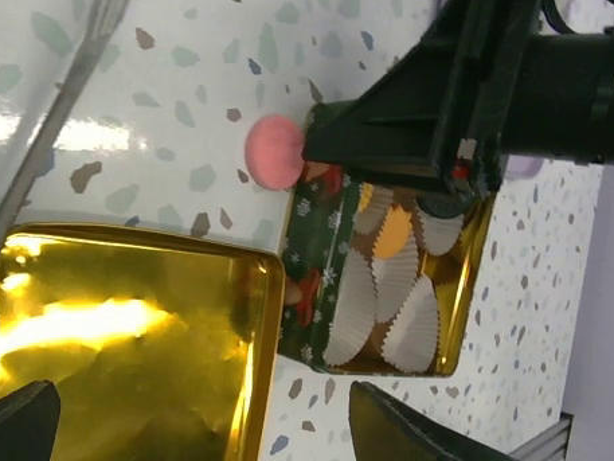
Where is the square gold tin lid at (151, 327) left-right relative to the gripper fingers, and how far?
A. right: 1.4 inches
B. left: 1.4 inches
B
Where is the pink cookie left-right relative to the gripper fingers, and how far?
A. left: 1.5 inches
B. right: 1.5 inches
B
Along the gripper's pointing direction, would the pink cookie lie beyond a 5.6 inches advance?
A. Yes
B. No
A
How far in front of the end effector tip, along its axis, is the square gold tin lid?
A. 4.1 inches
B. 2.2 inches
A
